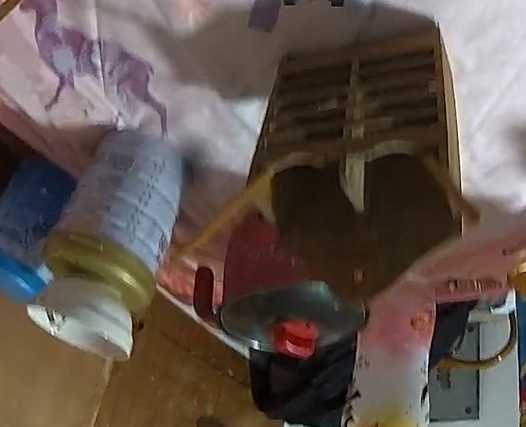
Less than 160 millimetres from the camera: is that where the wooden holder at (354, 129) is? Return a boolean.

false

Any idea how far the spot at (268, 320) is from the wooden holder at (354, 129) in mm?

approx. 271 millimetres

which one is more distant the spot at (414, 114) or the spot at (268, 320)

the spot at (268, 320)

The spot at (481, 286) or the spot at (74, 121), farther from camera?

the spot at (481, 286)

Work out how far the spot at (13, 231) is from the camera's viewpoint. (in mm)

approx. 577 millimetres

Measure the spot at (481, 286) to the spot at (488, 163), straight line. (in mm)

approx. 271 millimetres

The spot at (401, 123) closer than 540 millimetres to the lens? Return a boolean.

true

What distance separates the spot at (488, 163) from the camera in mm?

approx. 460 millimetres

